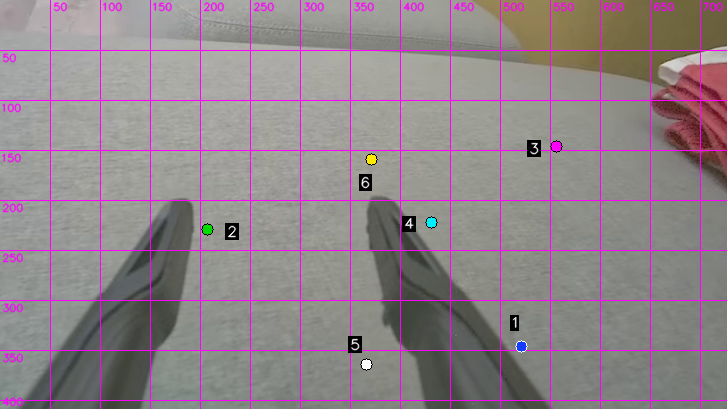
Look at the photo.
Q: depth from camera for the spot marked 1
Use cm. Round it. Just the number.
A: 17
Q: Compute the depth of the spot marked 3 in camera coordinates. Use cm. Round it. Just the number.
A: 31
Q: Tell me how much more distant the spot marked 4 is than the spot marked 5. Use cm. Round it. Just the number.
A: 6
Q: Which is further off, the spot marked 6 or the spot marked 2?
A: spot marked 6
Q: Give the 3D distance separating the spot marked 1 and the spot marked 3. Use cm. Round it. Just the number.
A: 17
